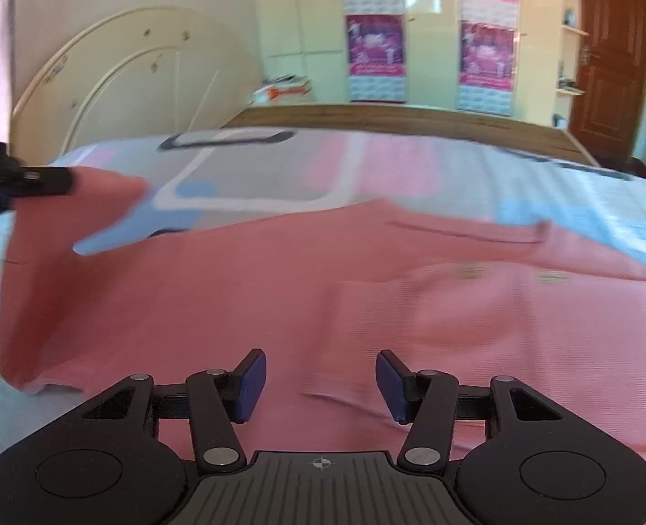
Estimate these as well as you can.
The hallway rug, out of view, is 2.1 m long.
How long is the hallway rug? The hallway rug is 2.1 m long.
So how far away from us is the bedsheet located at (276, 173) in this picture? Roughly 16.0 in
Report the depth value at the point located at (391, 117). Roughly 63.4 in
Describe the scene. A pink garment is spread out on a bed with a patterned sheet, and a black gripper is at the bottom of the view. Another black device at the left edge is by a raised part of the garment. Behind the bed are a cream arched panel, two posters on the wall and a brown door.
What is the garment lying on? A bed with a patterned sheet
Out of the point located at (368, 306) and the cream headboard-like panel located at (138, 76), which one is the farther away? The cream headboard-like panel
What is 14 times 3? 42
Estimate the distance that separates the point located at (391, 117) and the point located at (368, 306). Roughly 63.3 in
